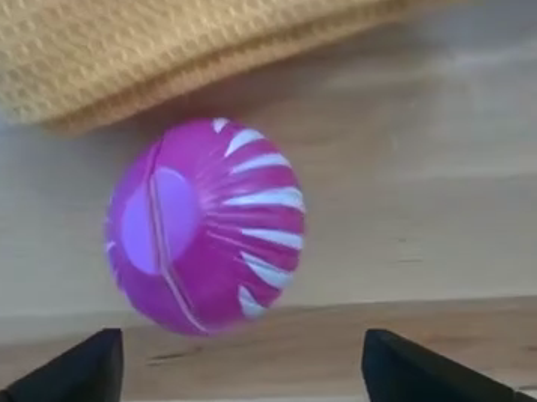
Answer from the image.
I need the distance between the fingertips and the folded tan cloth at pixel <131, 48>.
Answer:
7.9 cm
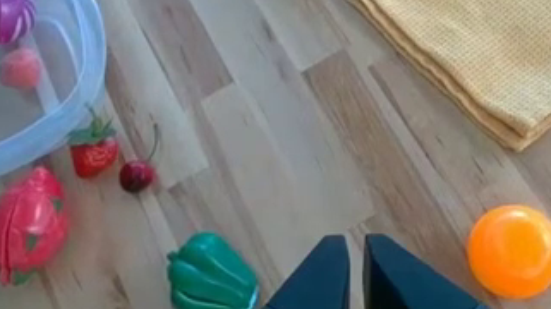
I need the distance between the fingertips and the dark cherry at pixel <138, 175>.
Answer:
30.9 cm
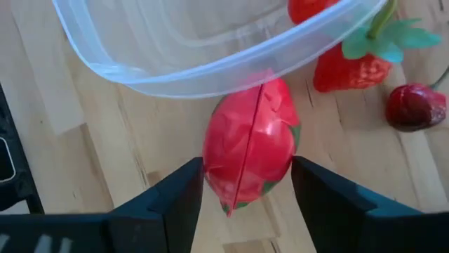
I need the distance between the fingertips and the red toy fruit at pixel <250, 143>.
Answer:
2.0 cm
